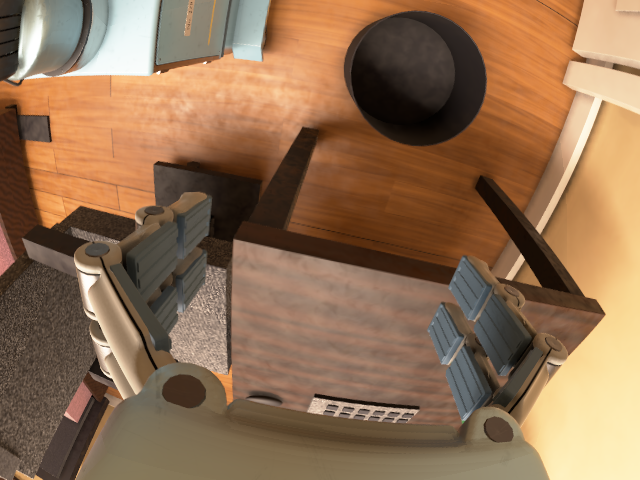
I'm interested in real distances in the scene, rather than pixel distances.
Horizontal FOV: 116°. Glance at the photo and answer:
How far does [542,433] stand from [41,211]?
2672 mm

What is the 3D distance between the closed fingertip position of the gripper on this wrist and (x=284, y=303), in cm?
36.0

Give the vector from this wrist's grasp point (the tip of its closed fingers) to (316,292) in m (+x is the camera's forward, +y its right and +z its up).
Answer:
(0.324, -0.010, -0.065)

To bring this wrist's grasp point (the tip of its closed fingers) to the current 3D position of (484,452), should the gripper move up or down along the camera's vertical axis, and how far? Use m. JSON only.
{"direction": "down", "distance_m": 0.025}

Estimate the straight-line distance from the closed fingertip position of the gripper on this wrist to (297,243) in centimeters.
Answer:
30.6

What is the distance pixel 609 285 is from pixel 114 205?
2.022m

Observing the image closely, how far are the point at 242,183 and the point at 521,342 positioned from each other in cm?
108.3

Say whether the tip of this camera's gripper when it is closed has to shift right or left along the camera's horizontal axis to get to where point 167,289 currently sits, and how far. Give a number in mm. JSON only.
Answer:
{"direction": "left", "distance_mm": 65}

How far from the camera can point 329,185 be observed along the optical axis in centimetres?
117.2

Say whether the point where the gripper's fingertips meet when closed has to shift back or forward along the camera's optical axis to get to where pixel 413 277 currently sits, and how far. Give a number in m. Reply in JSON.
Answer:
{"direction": "forward", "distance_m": 0.294}

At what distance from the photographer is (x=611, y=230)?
699mm

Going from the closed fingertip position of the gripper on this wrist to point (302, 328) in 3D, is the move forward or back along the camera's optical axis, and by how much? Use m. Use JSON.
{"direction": "forward", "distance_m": 0.375}

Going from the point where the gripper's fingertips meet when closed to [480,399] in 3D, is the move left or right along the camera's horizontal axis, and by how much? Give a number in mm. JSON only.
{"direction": "right", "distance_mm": 56}

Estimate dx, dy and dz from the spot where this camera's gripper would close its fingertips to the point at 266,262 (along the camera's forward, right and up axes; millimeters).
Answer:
(300, -82, -18)

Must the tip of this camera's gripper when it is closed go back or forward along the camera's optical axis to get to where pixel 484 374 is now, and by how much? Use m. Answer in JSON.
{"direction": "back", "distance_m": 0.040}

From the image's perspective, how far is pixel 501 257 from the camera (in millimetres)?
1260

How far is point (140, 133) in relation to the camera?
109.8 cm

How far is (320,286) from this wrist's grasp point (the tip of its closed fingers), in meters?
0.322

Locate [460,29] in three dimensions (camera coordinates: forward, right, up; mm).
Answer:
(576, 331, 496)

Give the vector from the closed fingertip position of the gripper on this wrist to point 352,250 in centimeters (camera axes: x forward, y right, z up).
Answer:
(31.7, 4.3, -0.1)
